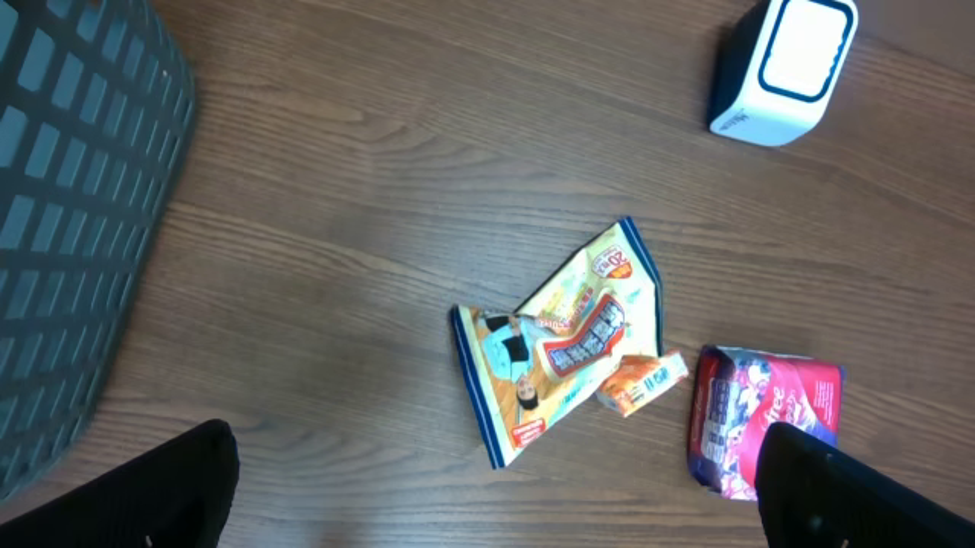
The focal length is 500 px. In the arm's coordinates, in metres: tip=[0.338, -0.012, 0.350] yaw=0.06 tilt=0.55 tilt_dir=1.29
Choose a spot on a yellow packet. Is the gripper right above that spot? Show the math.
Yellow packet: at (540, 352)
Going straight down, the gripper lands at: (410, 333)
Offset right in the picture ≈ 0.106 m
Offset up in the picture ≈ -0.013 m
Picture right, in the arm's axes = (cos(yaw), sin(yaw)) = (cos(0.06), sin(0.06)) = (0.998, 0.060)
Picture up, in the arm's axes = (-sin(yaw), cos(yaw)) = (-0.060, 0.998)
Move = offset right × picture right + offset up × picture up = 0.106 × (0.998, 0.060) + (-0.013) × (-0.060, 0.998) = (0.107, -0.007) m
New position = tip + move = (0.338, -0.012) + (0.107, -0.007) = (0.445, -0.019) m
Distance to move = √(0.107² + (-0.007)²) = 0.107 m
Lined up (within 0.02 m)? 0.107 ≥ 0.02, so no
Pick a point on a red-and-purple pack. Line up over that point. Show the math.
Red-and-purple pack: at (759, 388)
Going straight down, the gripper lands at: (410, 333)
Offset right in the picture ≈ 0.306 m
Offset up in the picture ≈ -0.047 m
Picture right, in the arm's axes = (cos(yaw), sin(yaw)) = (cos(0.06), sin(0.06)) = (0.998, 0.060)
Picture up, in the arm's axes = (-sin(yaw), cos(yaw)) = (-0.060, 0.998)
Move = offset right × picture right + offset up × picture up = 0.306 × (0.998, 0.060) + (-0.047) × (-0.060, 0.998) = (0.308, -0.029) m
New position = tip + move = (0.338, -0.012) + (0.308, -0.029) = (0.646, -0.041) m
Distance to move = √(0.308² + (-0.029)²) = 0.309 m
Lined up before the move (within 0.02 m)? 0.309 ≥ 0.02, so no
